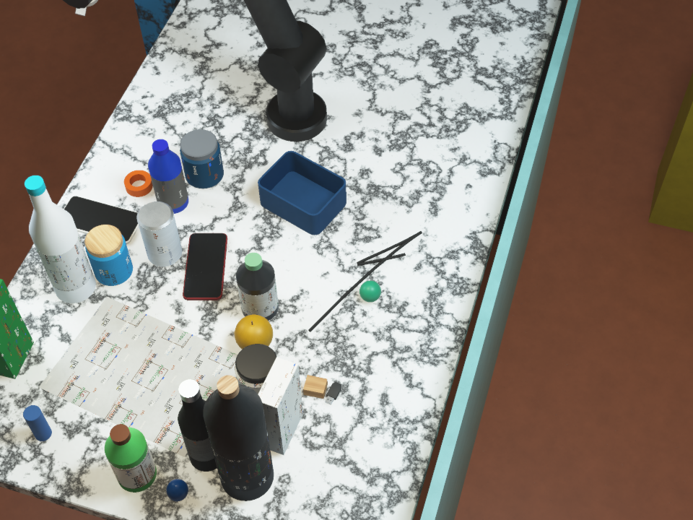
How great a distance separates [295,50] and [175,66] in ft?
1.322

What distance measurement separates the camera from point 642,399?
280.2 cm

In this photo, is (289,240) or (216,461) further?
(289,240)

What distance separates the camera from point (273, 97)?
216.8 centimetres

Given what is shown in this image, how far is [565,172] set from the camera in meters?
3.264

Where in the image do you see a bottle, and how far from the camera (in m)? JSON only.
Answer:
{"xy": [167, 176], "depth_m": 1.943}

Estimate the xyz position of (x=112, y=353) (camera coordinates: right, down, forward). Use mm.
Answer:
(-416, 166, 1852)

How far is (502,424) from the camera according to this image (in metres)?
2.765

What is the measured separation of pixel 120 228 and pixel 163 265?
12.7 centimetres

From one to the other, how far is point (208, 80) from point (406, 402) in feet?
2.867

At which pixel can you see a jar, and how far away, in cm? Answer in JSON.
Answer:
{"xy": [201, 159], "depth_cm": 199.5}

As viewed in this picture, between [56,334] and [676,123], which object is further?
[676,123]

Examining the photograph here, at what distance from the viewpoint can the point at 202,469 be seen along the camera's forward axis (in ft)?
5.618

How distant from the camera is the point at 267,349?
1705 mm

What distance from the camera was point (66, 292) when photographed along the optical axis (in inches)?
74.27

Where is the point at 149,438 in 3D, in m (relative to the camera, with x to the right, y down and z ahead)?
(-0.331, 0.300, 1.756)

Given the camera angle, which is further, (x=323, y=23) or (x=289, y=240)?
(x=323, y=23)

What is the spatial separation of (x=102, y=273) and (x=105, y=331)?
0.348ft

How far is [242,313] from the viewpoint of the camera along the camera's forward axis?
1894 mm
